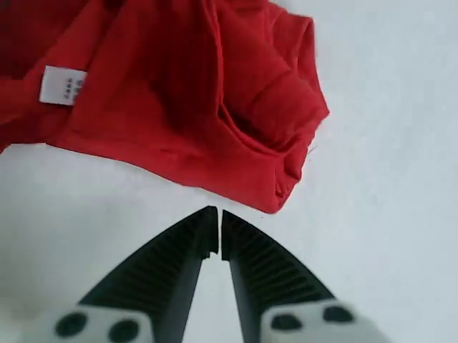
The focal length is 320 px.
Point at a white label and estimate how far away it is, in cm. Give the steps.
Location: (64, 86)
Edge pixels: (60, 104), (65, 68)
Apparent size = √((65 - 60)² + (104 - 68)²) = 36 px
True size ≈ 1.8 cm
Distance = focal length × true size / apparent size = 320 × 1.8 / 36 = 16.0 cm
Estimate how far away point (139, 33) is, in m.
0.156
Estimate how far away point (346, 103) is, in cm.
18.6
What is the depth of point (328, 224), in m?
0.205
